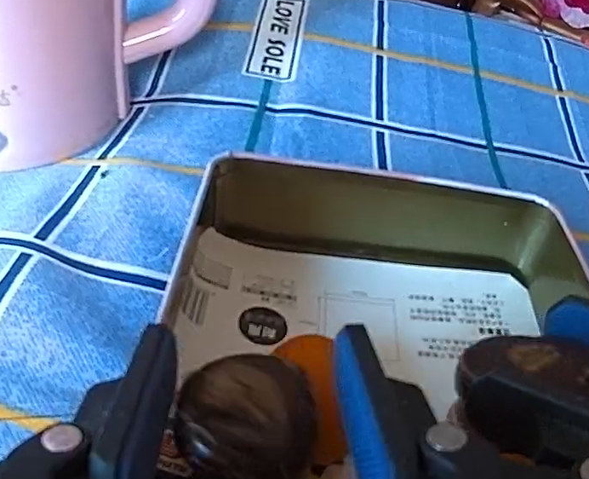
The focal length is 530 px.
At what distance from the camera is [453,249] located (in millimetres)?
233

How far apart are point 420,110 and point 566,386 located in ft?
0.84

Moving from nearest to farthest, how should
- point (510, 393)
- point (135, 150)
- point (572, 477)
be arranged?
point (572, 477) → point (510, 393) → point (135, 150)

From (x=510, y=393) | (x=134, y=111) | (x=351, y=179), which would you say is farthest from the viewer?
(x=134, y=111)

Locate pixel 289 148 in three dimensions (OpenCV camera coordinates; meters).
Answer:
(-0.003, -0.053, 0.300)

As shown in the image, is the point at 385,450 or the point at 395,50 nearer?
the point at 385,450

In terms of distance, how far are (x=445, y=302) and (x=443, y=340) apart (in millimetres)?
21

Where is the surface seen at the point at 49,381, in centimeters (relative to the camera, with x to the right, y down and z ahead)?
(-8.1, 4.9, 15.7)

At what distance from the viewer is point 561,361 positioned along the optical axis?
4.99 inches

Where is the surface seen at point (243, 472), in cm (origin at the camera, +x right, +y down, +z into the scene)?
(-1.0, 5.1, 10.6)

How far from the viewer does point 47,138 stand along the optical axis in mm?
254

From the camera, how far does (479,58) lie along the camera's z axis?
1.249ft

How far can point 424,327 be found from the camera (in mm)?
208

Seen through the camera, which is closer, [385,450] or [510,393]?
[385,450]

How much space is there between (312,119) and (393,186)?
12.6cm

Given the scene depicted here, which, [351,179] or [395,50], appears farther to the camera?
[395,50]

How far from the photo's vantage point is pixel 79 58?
9.83 inches

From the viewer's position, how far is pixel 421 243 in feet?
0.76

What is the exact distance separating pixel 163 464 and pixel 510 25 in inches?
17.21

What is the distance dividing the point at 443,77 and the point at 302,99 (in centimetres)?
11.5

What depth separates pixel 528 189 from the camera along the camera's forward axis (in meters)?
0.30

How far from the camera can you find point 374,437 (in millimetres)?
84

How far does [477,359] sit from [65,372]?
0.13m
